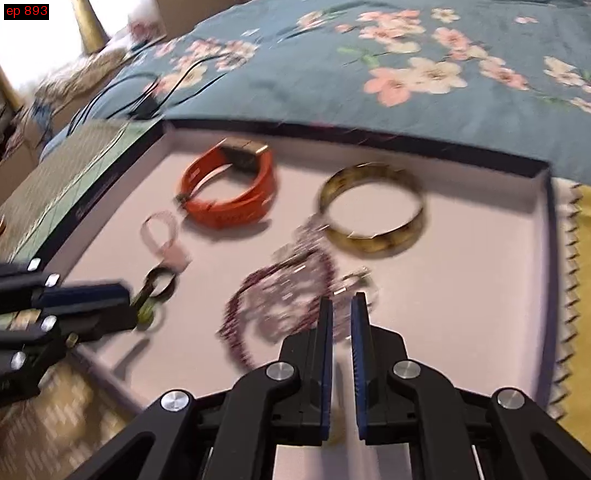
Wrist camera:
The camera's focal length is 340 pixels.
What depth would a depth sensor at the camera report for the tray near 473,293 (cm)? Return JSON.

{"estimate_cm": 14.2}

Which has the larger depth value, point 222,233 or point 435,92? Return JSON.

{"estimate": "point 435,92"}

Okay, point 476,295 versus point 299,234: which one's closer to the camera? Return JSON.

{"estimate": "point 476,295"}

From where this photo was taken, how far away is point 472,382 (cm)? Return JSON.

{"estimate_cm": 11.7}

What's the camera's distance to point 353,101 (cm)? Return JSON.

{"estimate_cm": 38.6}

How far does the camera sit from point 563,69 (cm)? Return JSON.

{"estimate_cm": 43.7}

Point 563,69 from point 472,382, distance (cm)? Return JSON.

{"estimate_cm": 67.4}

